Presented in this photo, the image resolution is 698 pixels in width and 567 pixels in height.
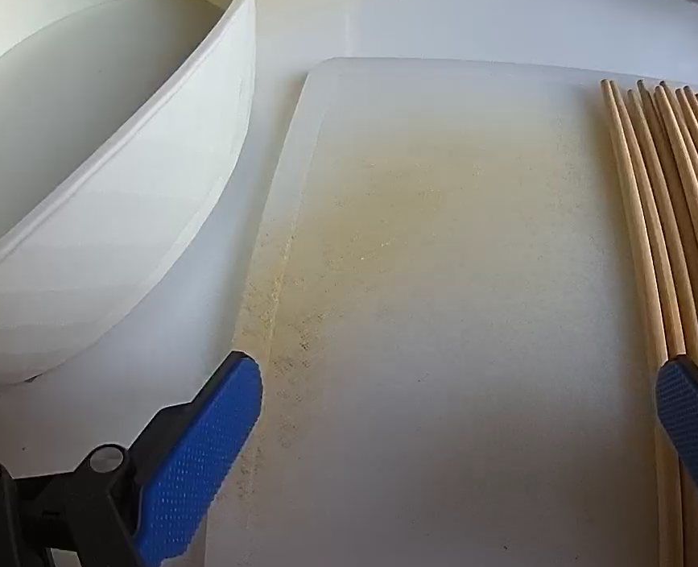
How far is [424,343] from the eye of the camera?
156mm

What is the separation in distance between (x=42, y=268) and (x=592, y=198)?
19.3 cm

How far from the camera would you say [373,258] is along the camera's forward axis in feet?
0.567

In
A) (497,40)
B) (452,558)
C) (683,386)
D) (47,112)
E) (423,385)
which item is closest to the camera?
(683,386)

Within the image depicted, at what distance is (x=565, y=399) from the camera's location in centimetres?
14.0

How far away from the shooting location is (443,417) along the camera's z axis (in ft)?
0.471

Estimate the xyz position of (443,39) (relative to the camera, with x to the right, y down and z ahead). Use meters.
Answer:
(0.049, -0.137, 0.249)

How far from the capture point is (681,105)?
184 mm

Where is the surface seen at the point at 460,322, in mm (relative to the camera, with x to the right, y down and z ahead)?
(36, 13, 157)

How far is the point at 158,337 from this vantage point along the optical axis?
0.179 metres

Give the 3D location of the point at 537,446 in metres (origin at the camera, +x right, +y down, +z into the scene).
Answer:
(0.054, 0.050, 0.135)

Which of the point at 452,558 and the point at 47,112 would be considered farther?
the point at 47,112

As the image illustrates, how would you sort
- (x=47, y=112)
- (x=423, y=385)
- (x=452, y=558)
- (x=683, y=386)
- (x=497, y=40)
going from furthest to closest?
1. (x=497, y=40)
2. (x=47, y=112)
3. (x=423, y=385)
4. (x=452, y=558)
5. (x=683, y=386)

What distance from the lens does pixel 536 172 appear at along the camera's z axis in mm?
183

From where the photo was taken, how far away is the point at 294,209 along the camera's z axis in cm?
18.8

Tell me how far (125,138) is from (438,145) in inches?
4.94

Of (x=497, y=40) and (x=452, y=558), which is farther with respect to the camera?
(x=497, y=40)

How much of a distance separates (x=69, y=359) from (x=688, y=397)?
0.209 metres

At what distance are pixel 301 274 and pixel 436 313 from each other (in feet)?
0.161

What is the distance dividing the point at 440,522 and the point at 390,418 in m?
0.035

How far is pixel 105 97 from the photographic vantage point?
22.1cm

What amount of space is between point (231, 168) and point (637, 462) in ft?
0.609

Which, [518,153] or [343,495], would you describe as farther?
[518,153]
